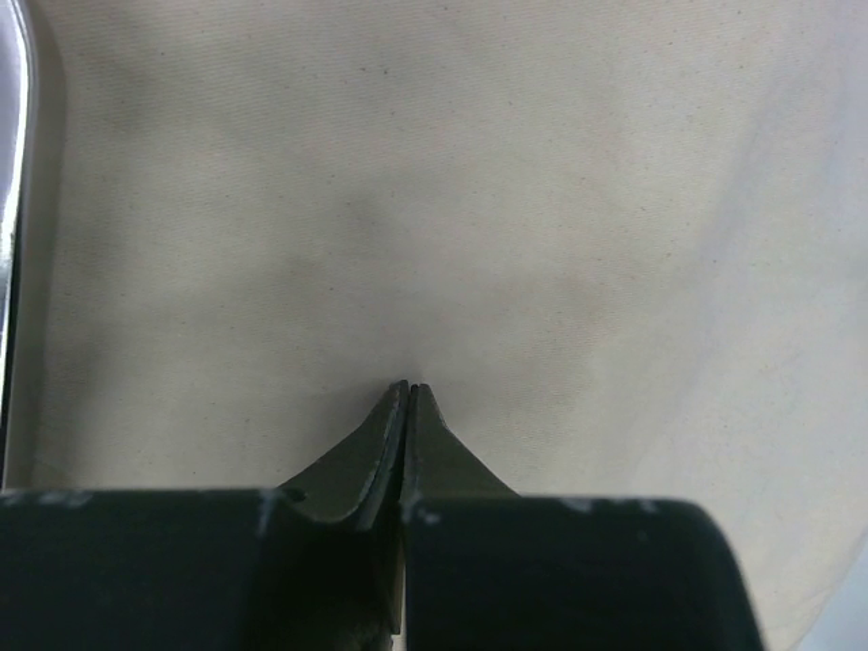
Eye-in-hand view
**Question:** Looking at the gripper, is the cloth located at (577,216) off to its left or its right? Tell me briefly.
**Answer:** The cloth located at (577,216) lies to the gripper's right.

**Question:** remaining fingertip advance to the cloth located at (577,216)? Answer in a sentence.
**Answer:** The fingertips would draw level with the cloth located at (577,216) after a forward move of 34 mm.

